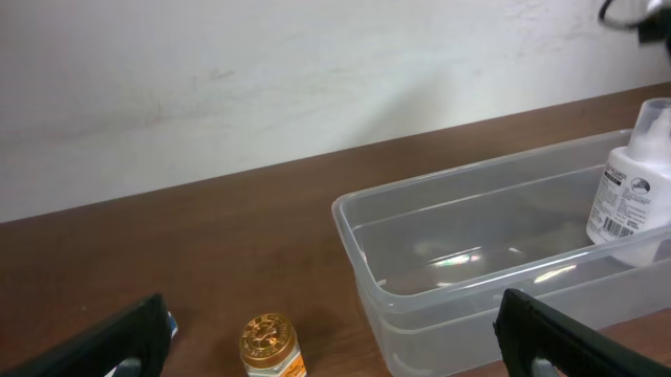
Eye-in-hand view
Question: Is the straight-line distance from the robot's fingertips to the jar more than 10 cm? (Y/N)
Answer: Y

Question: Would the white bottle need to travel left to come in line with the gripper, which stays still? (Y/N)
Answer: Y

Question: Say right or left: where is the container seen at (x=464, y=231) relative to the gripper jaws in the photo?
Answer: right

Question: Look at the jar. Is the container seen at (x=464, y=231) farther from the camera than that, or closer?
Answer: farther

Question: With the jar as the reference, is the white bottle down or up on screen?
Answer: up

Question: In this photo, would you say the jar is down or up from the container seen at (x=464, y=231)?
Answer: down

